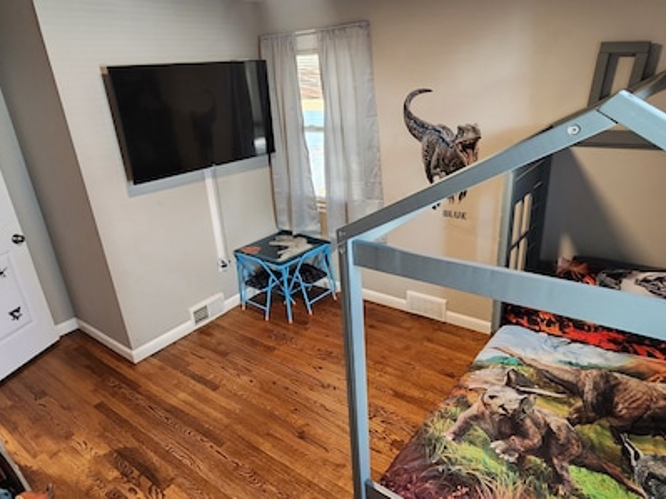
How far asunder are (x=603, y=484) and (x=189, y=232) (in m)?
2.77

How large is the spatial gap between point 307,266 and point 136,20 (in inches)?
81.8

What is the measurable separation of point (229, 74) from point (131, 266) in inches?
58.2

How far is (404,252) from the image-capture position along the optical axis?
1020mm

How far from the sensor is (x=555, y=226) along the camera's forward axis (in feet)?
8.42

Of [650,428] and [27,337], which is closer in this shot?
[650,428]

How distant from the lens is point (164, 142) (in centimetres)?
276

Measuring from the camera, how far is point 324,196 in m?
3.52

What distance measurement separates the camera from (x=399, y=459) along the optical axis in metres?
1.53

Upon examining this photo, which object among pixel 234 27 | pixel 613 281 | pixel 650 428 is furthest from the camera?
pixel 234 27

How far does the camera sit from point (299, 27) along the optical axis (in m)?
3.09

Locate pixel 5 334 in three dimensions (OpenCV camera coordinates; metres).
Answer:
(-2.15, 0.56, 2.87)

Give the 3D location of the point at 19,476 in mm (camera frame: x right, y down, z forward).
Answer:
(-1262, 912, 1749)

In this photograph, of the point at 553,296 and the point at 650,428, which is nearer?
the point at 553,296

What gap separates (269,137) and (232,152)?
0.39 meters

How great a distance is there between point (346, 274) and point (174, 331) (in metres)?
2.45

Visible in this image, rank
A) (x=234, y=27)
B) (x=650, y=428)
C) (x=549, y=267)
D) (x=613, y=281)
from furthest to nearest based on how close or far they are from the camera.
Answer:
(x=234, y=27), (x=549, y=267), (x=613, y=281), (x=650, y=428)

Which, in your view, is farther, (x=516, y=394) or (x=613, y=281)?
(x=613, y=281)

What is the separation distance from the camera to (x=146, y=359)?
300 cm

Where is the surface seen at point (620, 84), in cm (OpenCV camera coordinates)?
(142, -82, 213)

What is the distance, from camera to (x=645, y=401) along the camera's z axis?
1.64m

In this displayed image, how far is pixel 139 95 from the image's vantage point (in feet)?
8.46

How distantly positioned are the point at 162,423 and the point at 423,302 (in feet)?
6.29
